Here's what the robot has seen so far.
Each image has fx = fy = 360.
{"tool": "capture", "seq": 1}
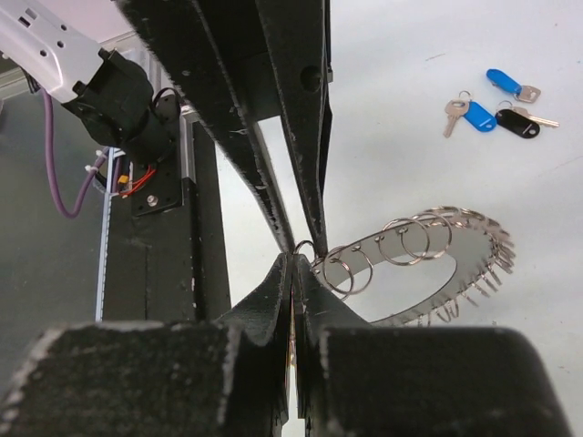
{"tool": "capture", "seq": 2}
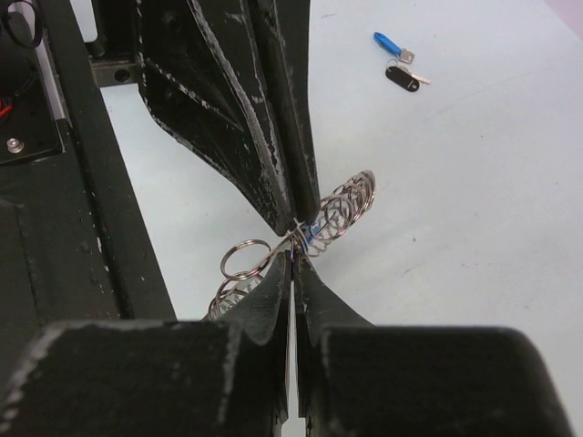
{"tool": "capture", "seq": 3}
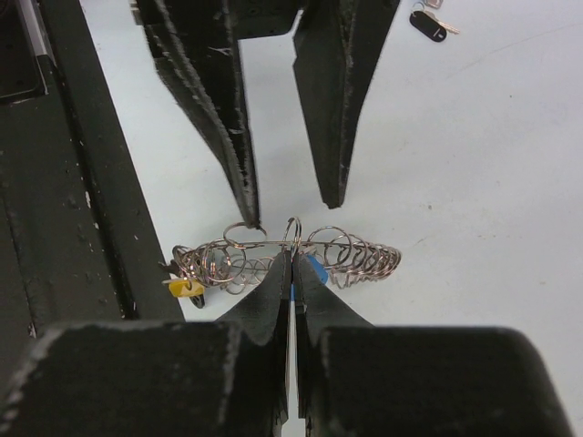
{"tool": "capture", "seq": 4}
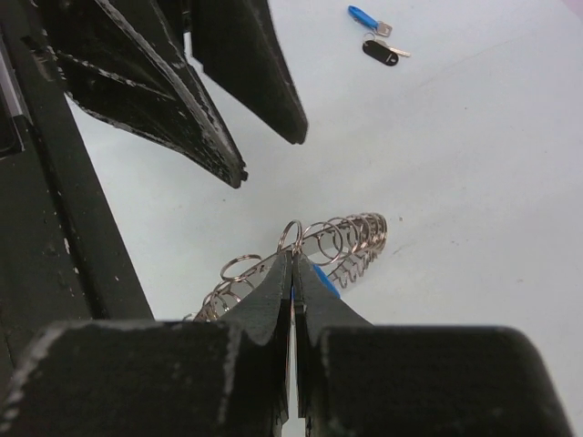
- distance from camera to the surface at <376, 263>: 33.9 centimeters
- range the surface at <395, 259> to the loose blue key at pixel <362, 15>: 32.6 centimeters
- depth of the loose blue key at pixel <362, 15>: 45.9 centimeters
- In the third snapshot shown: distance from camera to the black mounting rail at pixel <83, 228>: 29.2 centimeters
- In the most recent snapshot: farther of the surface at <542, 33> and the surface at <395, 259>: the surface at <542, 33>
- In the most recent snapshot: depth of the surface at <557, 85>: 46.7 centimeters
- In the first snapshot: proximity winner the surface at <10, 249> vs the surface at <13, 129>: the surface at <10, 249>
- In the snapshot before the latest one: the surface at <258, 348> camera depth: 4.4 centimeters
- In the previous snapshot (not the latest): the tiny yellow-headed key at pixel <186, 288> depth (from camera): 27.7 centimeters
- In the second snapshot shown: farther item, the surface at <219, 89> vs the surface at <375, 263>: the surface at <375, 263>
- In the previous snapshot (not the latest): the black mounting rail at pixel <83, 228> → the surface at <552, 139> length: 48.7 centimeters
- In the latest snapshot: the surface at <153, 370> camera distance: 3.2 centimeters
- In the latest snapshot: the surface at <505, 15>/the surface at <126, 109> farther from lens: the surface at <505, 15>
